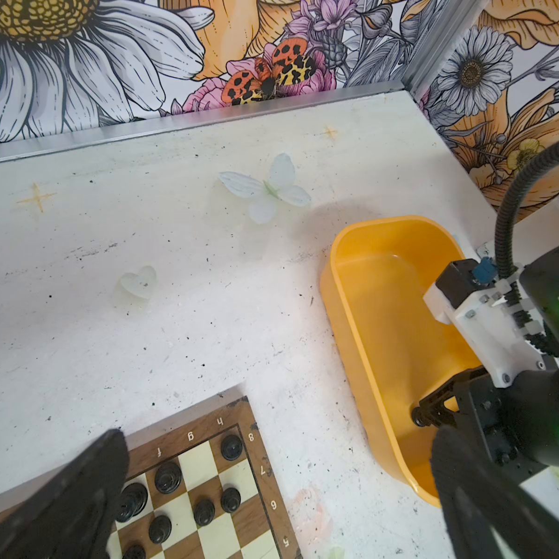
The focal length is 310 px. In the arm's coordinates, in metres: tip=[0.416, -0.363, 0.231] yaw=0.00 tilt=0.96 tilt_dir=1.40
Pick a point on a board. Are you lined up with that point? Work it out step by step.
Board: pixel (251, 532)
Going straight down, the gripper lands at: (224, 446)
Offset right in the image ≈ 0.026 m
Offset up in the image ≈ -0.056 m
Image right, in the arm's axes = (cos(yaw), sin(yaw)) = (cos(0.00), sin(0.00)) = (1.000, 0.000)
Image up, in the arm's axes = (-sin(yaw), cos(yaw)) = (0.000, 1.000)
Move = offset right × image right + offset up × image up = 0.026 × (1.000, 0.000) + (-0.056) × (0.000, 1.000) = (0.026, -0.056) m
New position = tip + move = (0.416, -0.363) + (0.026, -0.056) = (0.442, -0.419) m
Distance to move = √(0.026² + (-0.056)²) = 0.062 m
Lined up (within 0.02 m)? 0.062 ≥ 0.02, so no
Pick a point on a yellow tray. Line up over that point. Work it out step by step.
Yellow tray: pixel (403, 352)
Going straight down, the gripper lands at: (224, 446)
Offset right in the image ≈ 0.195 m
Offset up in the image ≈ 0.087 m
Image right, in the arm's axes = (cos(yaw), sin(yaw)) = (cos(0.00), sin(0.00)) = (1.000, 0.000)
Image up, in the arm's axes = (-sin(yaw), cos(yaw)) = (0.000, 1.000)
Move = offset right × image right + offset up × image up = 0.195 × (1.000, 0.000) + 0.087 × (0.000, 1.000) = (0.195, 0.087) m
New position = tip + move = (0.416, -0.363) + (0.195, 0.087) = (0.611, -0.276) m
Distance to move = √(0.195² + 0.087²) = 0.214 m
Lined up to begin with (within 0.02 m)? 0.214 ≥ 0.02, so no
